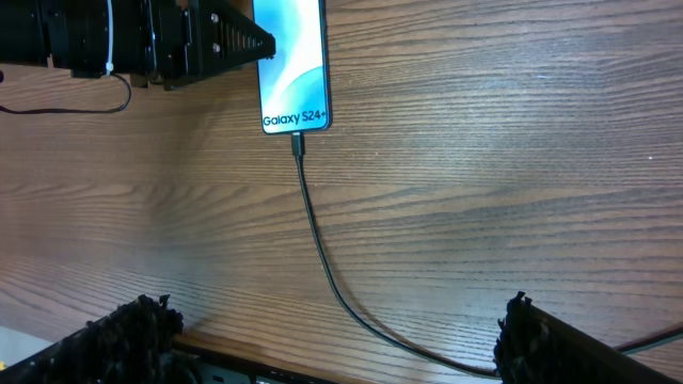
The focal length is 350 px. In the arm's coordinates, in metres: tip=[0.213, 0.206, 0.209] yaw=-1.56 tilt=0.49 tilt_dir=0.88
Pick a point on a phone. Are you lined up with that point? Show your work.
Phone: pixel (292, 74)
Going straight down, the gripper lands at: (435, 202)
Offset right in the picture ≈ -0.135 m
Offset up in the picture ≈ 0.116 m
Picture right, in the arm's axes = (cos(yaw), sin(yaw)) = (cos(-1.56), sin(-1.56)) = (0.011, -1.000)
Picture up, in the arm's axes = (-sin(yaw), cos(yaw)) = (1.000, 0.011)
Move = offset right · picture right + offset up · picture up = -0.135 · (0.011, -1.000) + 0.116 · (1.000, 0.011) = (0.115, 0.136) m
Target = tip + move = (0.213, 0.206) + (0.115, 0.136) = (0.328, 0.342) m
Distance to move = √(0.115² + 0.136²) = 0.178 m
Lined up (within 0.02 m)? 0.178 ≥ 0.02, so no
